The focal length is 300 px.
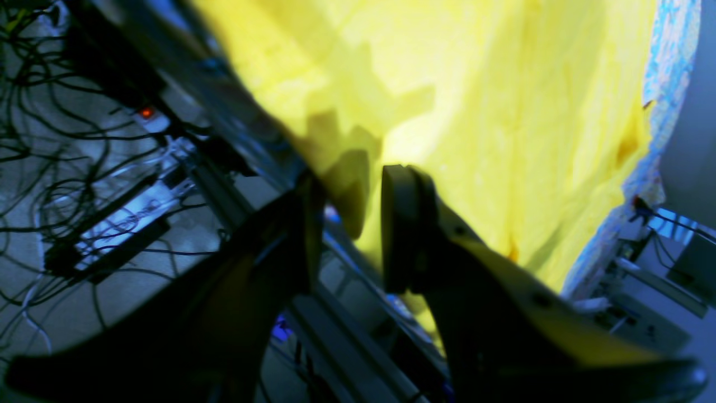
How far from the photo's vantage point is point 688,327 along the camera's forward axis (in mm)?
1694

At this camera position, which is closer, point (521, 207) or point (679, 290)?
point (521, 207)

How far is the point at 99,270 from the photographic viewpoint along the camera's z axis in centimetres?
70.1

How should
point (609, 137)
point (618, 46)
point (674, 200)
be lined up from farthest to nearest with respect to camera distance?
point (674, 200)
point (609, 137)
point (618, 46)

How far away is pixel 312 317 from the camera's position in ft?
1.106

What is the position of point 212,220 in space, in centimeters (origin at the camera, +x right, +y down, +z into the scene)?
(-44.2, 4.5, 88.7)

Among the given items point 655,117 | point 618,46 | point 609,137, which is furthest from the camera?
point 655,117

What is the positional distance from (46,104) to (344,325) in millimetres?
724

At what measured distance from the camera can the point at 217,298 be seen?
2.53 inches

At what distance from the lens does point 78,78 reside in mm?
590

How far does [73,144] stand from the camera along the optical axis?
62.6 cm

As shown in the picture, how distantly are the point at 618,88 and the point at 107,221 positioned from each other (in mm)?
939

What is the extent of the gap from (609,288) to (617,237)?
0.680 m

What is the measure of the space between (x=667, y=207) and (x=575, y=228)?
71.4 cm

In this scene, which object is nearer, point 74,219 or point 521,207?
point 521,207

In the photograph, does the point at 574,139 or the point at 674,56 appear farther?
the point at 674,56

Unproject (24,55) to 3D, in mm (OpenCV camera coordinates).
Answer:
(-613, -270, 533)

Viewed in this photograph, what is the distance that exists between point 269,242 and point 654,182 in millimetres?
1162

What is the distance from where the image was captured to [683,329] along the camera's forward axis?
1.688 metres

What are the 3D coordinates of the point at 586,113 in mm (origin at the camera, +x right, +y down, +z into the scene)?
(221, -91, 300)

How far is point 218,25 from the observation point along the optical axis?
9.3cm

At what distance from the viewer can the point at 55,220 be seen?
25.83 inches

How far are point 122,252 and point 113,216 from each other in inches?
3.79
